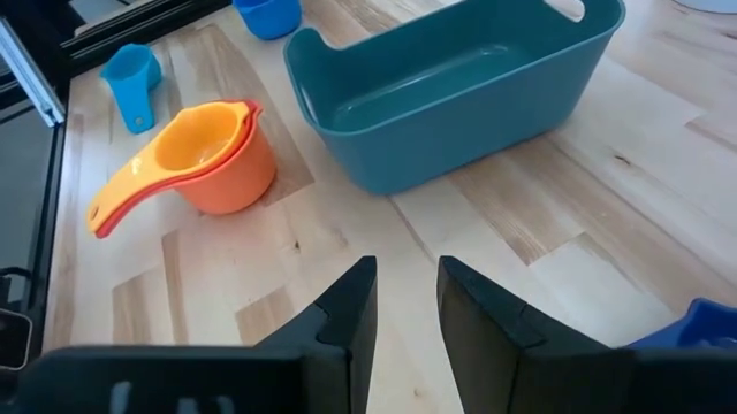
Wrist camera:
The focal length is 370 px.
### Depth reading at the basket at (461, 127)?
229 millimetres or so.

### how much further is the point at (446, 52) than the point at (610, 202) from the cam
Something like 99 millimetres.

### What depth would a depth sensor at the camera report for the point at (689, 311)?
Its depth is about 173 millimetres.

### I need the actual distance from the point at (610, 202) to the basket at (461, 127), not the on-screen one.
Estimated: 108 millimetres.

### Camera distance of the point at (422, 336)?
I'd estimate 213 millimetres.

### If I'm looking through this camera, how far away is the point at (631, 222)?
I'd say 225 millimetres.

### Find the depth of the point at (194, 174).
Depth: 250 millimetres.

